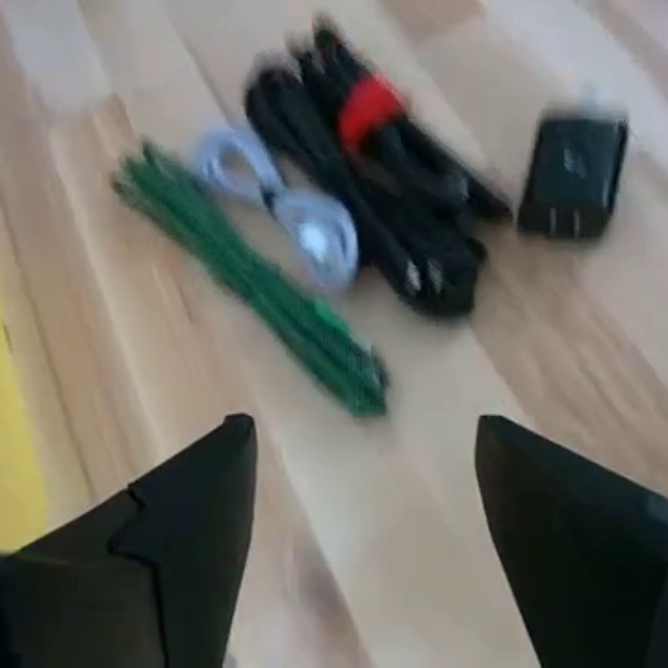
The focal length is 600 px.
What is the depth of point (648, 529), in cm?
6.4
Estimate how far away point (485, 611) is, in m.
0.198
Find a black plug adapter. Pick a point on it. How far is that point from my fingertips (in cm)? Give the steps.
Where the fingertips would meet: at (371, 444), depth ≈ 11.0 cm
Black plug adapter: at (568, 201), depth ≈ 20.9 cm
Forward = object depth − fingertip depth = 20.9 − 11.0 = 9.9 cm
Right of the fingertips ≈ 7.8 cm
Down from the fingertips ≈ -6.7 cm
Distance = √(forward² + right² + down²) = √(9.9² + 7.8² + (-6.7)²) = 14.3 cm
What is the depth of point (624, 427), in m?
0.208
